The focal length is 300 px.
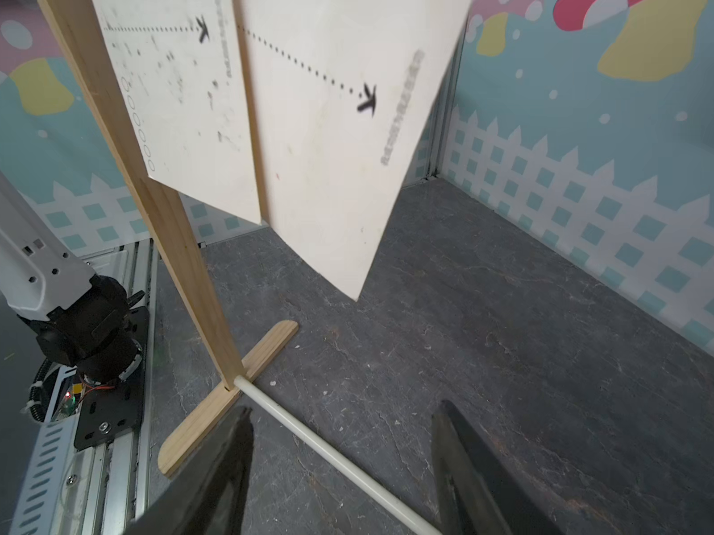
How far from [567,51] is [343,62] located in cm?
63.2

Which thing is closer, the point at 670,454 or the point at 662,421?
the point at 670,454

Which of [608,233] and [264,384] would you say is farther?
[608,233]

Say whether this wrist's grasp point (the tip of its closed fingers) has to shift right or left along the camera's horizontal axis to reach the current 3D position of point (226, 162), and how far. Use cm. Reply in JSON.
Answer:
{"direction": "left", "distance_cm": 5.7}

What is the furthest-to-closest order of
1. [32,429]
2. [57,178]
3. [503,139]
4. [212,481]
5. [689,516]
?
[503,139]
[57,178]
[32,429]
[689,516]
[212,481]

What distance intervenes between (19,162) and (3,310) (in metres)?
0.237

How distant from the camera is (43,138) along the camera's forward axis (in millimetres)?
460

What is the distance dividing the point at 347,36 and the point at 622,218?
62.9 cm

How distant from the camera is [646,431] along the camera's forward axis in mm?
373

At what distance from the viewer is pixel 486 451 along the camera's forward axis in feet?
0.252

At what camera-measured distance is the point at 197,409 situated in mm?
362

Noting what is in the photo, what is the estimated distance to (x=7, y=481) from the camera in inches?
12.28

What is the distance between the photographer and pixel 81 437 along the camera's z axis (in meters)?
0.338

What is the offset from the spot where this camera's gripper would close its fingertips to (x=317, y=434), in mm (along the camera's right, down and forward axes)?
(-42, 136, 261)

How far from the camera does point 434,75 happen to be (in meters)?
0.074

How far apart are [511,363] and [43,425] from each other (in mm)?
610

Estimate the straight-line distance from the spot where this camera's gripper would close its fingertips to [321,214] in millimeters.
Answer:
74

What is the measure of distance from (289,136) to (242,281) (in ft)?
1.528

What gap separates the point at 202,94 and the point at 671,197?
2.070 ft

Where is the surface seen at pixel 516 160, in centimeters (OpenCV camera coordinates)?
(33.9, -21.6, 66.4)

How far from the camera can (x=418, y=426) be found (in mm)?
368

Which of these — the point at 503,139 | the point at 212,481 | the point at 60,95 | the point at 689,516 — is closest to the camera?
the point at 212,481

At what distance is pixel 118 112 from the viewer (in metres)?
0.171

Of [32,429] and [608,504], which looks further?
[32,429]

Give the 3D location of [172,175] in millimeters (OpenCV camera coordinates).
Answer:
(-108, -50, 166)

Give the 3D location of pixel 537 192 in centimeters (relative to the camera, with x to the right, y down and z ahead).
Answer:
(37.0, -14.6, 64.4)

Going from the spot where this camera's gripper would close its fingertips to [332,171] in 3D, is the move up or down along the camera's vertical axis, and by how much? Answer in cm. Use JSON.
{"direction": "up", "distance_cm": 8.1}
